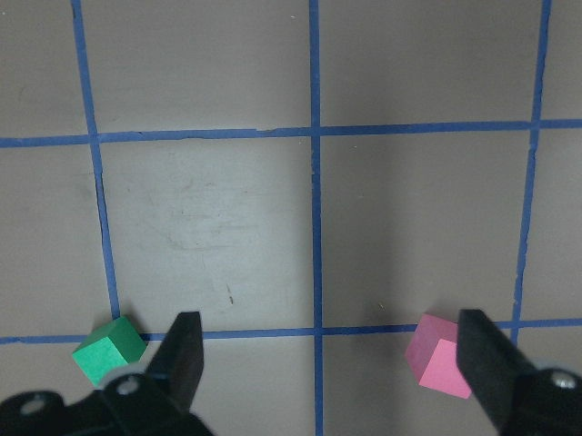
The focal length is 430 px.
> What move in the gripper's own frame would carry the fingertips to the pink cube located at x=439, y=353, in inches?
That's 5.3 inches right, 6.5 inches down and 10.6 inches forward.
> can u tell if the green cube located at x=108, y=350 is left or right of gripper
I'd say left.
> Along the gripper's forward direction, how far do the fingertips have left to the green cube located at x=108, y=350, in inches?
About 10.6 inches along the axis.
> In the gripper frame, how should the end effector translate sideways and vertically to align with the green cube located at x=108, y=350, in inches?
In the end effector's frame, pointing the fingers straight at the green cube located at x=108, y=350 calls for a shift of 8.8 inches left and 6.5 inches down.
